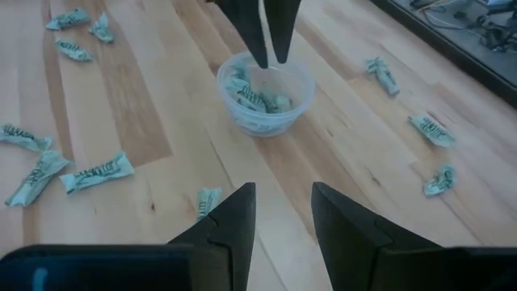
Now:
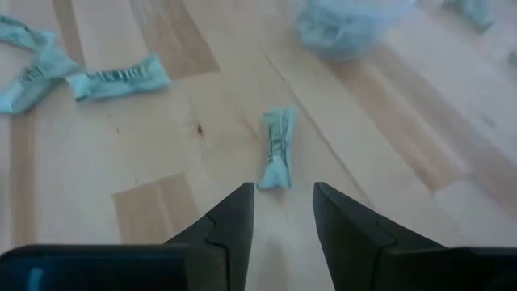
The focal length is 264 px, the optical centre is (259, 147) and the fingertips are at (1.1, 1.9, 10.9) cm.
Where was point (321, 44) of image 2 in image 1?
[248, 127]
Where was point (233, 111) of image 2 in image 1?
[178, 189]
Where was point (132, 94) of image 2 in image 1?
[106, 181]
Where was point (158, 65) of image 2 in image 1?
[125, 159]
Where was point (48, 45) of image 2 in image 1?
[47, 146]
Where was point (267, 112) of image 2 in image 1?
[200, 191]
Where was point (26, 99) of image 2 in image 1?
[33, 194]
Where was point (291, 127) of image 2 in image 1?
[214, 202]
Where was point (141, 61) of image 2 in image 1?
[113, 157]
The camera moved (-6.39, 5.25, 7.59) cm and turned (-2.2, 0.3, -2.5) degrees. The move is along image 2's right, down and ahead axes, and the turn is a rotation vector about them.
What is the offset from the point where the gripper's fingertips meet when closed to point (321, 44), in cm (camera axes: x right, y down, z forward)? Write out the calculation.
Match in image 1: (248, 127)
Lens distortion: small
Corrected for the turn = (248, 127) rotated by (2.2, -0.3, 2.5) degrees = (248, 116)
Disparity in x = 248 - 321 = -73 px
Pixels from centre = 248 - 259 = -11 px
Depth = (focal length * move right - pixels from centre * move ahead) / disparity = (264 * (-6.39) - (-11) * 7.59) / (-73) = (-1686.96 - (-83.49)) / (-73) = -1603.47 / (-73) = 22.0 cm
Right of the camera = (x - centre x) * depth / focal length = (321 - 259) * 22.0 / 264 = 5.2 cm
Down from the camera = (y - centre y) * depth / focal length = (44 - 147) * 22.0 / 264 = -8.6 cm
Offset = (right, down, depth) - fingertips = (5.2, -8.6, 22.0) - (1.1, 1.9, 10.9) = (4.1, -10.5, 11.1) cm
Would closing now pinch that exact spot? no
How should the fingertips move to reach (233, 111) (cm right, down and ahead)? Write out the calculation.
Match in image 1: (178, 189)
Lens distortion: small
Corrected for the turn = (178, 189) rotated by (2.2, -0.3, 2.5) degrees = (175, 175)
Disparity in y = 175 - 111 = 64 px
Pixels from centre = 175 - 147 = 28 px
Depth = (focal length * move down - pixels from centre * move ahead) / disparity = (264 * 5.25 - 28 * 7.59) / 64 = (1386 - 212.52) / 64 = 1173.48 / 64 = 18.3 cm
Right of the camera = (x - centre x) * depth / focal length = (233 - 259) * 18.3 / 264 = -1.8 cm
Down from the camera = (y - centre y) * depth / focal length = (111 - 147) * 18.3 / 264 = -2.5 cm
Offset = (right, down, depth) - fingertips = (-1.8, -2.5, 18.3) - (1.1, 1.9, 10.9) = (-2.9, -4.4, 7.4) cm
Would closing now pinch that exact spot? no
